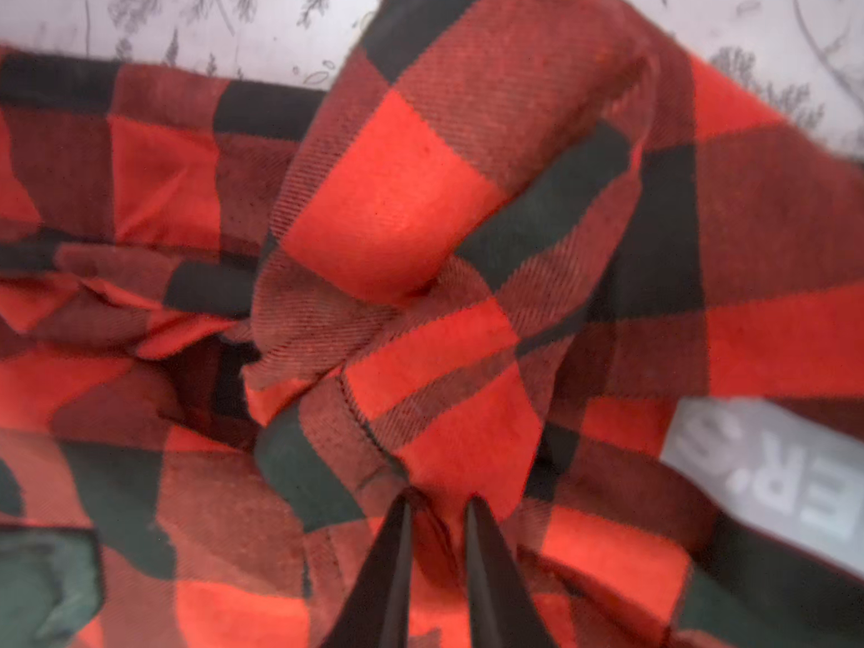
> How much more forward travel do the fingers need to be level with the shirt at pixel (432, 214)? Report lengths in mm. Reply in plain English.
Around 11 millimetres forward.
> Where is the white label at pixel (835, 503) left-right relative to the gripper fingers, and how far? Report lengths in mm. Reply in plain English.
I'd say 95 millimetres right.
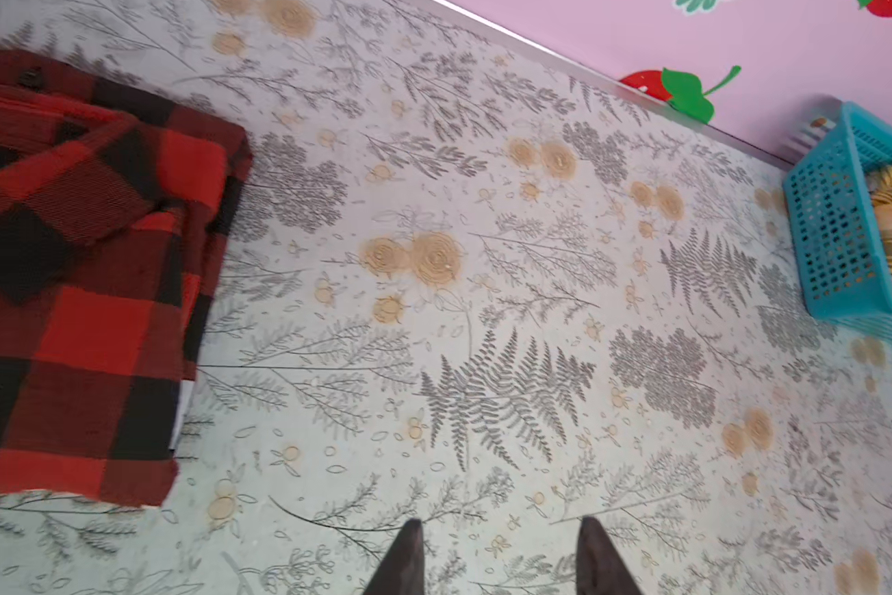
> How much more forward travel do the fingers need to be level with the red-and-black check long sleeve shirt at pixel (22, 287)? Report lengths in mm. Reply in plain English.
Around 132 millimetres forward.
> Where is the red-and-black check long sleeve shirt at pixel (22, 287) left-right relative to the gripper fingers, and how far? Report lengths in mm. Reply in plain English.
I'd say 226 millimetres left.
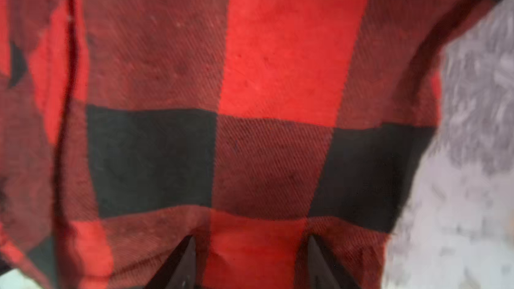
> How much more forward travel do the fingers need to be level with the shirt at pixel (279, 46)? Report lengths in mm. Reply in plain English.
Around 22 millimetres forward.
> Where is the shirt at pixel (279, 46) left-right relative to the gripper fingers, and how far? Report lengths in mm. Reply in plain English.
I'd say 12 millimetres right.
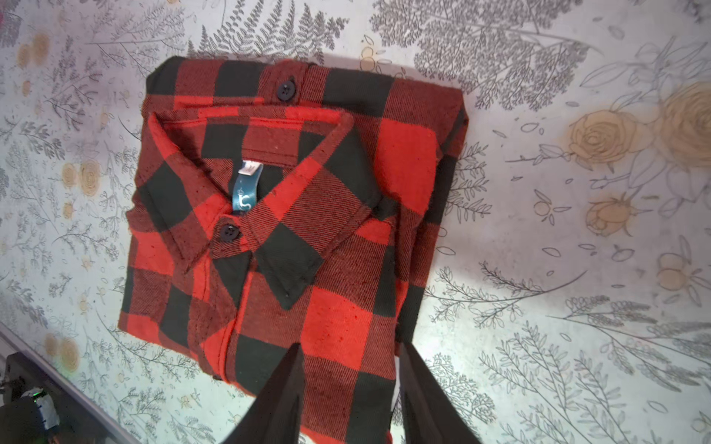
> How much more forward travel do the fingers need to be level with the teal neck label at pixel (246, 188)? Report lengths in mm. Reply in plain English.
Around 91 millimetres forward.
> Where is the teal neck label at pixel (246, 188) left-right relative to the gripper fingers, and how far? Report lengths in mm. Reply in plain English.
I'd say 66 millimetres left.
